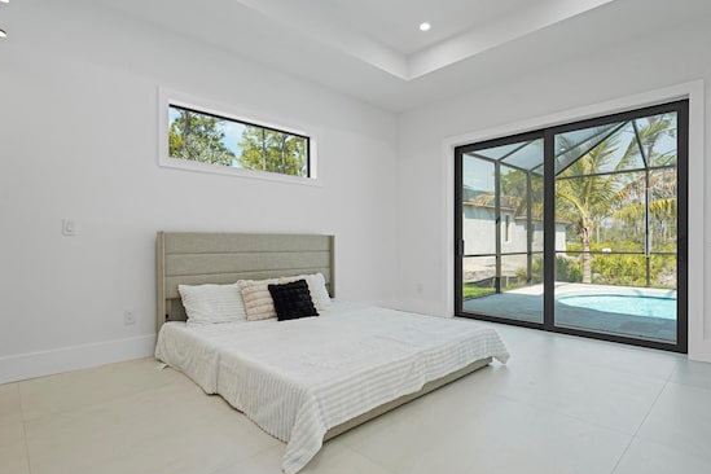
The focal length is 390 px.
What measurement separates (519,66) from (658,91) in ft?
4.16

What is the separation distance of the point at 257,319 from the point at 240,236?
928 millimetres

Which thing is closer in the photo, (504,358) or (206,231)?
(504,358)

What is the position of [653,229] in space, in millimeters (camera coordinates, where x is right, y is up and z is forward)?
(2791, 63, 3819)

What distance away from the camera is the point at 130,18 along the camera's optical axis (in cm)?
334

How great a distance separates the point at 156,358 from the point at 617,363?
12.5ft

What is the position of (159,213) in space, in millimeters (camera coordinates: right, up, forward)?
(-1756, 212, 3466)

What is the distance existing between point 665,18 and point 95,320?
536 cm

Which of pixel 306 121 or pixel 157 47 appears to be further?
pixel 306 121

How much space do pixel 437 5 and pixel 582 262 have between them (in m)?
2.96

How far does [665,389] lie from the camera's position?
8.93 feet

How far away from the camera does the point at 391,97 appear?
5217 millimetres

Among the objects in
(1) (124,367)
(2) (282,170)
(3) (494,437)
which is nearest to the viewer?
(3) (494,437)

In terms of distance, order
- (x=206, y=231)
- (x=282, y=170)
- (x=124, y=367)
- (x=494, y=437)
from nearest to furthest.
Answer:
(x=494, y=437) → (x=124, y=367) → (x=206, y=231) → (x=282, y=170)

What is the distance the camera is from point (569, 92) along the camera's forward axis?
4.21 meters

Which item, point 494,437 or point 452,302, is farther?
point 452,302

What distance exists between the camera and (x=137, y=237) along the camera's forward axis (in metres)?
3.33

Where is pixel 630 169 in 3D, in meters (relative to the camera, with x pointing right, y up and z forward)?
(2.68, 0.66, 3.98)

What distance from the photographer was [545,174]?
14.7 ft

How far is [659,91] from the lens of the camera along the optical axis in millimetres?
3651

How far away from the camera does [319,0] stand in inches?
143

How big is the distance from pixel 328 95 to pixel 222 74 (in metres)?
1.41

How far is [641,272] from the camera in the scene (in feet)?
12.8
